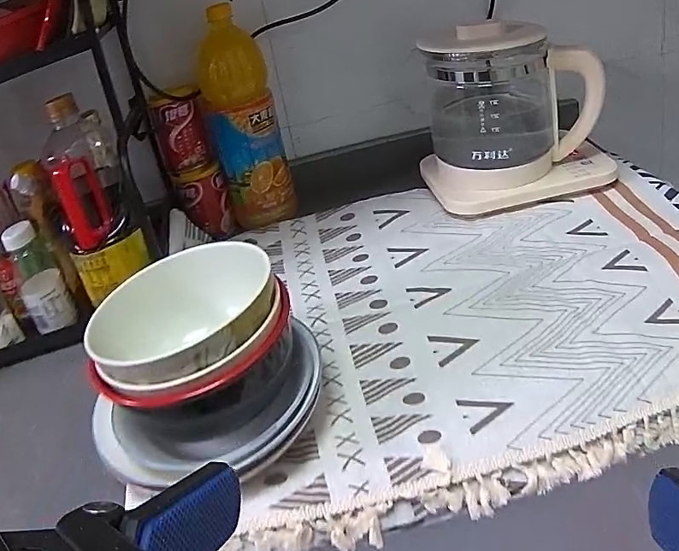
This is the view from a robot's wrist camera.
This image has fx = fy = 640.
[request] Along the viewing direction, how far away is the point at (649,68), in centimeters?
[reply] 87.2 cm
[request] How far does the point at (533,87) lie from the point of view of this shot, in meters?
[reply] 0.660 m
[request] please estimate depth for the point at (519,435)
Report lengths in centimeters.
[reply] 45.0 cm
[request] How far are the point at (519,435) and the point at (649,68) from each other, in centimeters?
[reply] 70.5 cm
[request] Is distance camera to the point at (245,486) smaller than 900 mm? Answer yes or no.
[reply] yes
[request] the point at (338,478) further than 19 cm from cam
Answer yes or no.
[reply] yes
